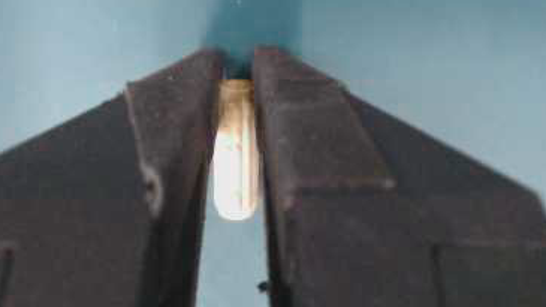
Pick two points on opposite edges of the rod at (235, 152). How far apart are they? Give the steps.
Real span ≈ 2.6 cm
Edge pixels: (235, 78), (235, 220)
Apparent span = 220 − 78 = 142 px
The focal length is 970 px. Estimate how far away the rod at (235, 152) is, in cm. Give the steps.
Distance from the camera = focal length × real span ÷ apparent span = 970 × 2.6 ÷ 142 = 17.8 cm
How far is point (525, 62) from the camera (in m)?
0.170
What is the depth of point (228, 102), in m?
0.162
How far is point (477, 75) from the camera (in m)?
0.171
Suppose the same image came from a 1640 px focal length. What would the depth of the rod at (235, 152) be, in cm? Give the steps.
Distance from the camera = focal length × real span ÷ apparent span = 1640 × 2.6 ÷ 142 = 30.0 cm
